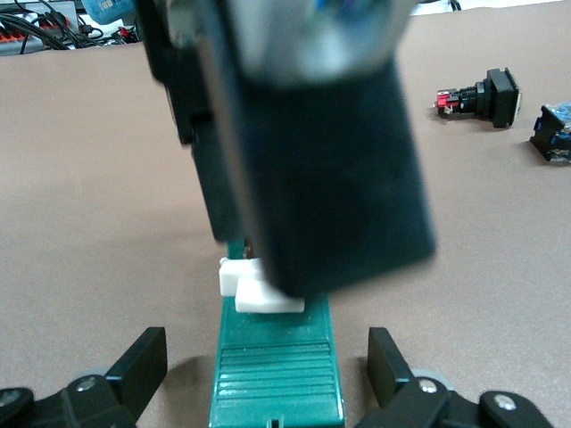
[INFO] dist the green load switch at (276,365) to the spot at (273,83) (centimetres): 9
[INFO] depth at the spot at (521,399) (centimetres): 10
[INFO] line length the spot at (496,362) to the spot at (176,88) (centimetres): 17
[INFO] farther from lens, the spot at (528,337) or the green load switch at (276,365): spot at (528,337)
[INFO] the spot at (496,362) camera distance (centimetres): 14
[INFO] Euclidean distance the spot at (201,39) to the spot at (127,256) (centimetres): 16
